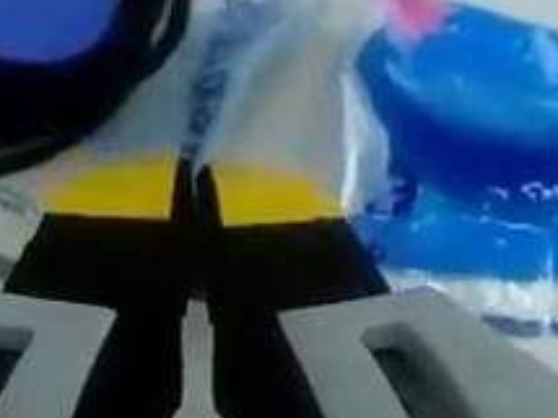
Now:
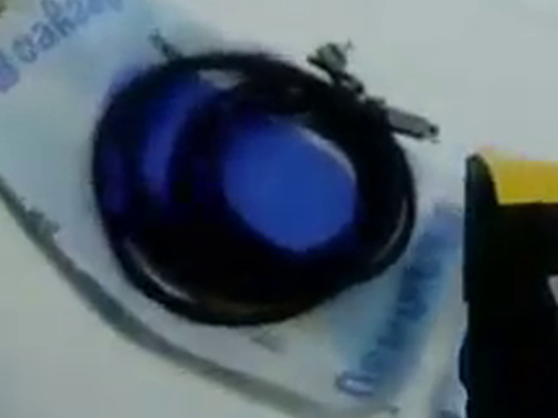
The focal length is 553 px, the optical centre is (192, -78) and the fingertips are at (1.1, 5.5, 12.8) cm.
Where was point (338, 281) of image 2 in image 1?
[96, 112]
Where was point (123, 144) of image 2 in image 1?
out of view
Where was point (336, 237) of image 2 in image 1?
[90, 50]
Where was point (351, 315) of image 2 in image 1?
[114, 155]
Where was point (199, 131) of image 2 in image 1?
out of view
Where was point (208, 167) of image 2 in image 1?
out of view
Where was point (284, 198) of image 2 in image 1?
[16, 6]
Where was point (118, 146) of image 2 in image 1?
out of view
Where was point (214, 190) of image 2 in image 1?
out of view
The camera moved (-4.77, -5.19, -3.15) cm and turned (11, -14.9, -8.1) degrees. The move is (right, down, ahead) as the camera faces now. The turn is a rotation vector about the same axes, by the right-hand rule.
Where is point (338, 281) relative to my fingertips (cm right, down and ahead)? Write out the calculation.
Same point in image 1: (96, 112)
Lens distortion: too large to triangulate
Estimated depth ≈ 14.6 cm
Right of the camera ≈ 4.7 cm
Down from the camera ≈ 11.6 cm
Offset = (right, down, depth) - fingertips = (4.7, 11.6, 14.6) - (1.1, 5.5, 12.8) = (3.6, 6.1, 1.8) cm
If I closed now, would that point be between the fingertips? no
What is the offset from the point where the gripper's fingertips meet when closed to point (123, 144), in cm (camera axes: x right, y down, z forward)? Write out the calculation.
Same point in image 1: out of view, so can't triangulate
Estimated depth ≈ 18.6 cm
Right of the camera ≈ -2.5 cm
Down from the camera ≈ 8.0 cm
Offset = (right, down, depth) - fingertips = (-2.5, 8.0, 18.6) - (1.1, 5.5, 12.8) = (-3.6, 2.5, 5.8) cm
If I closed now, would that point be between the fingertips? no
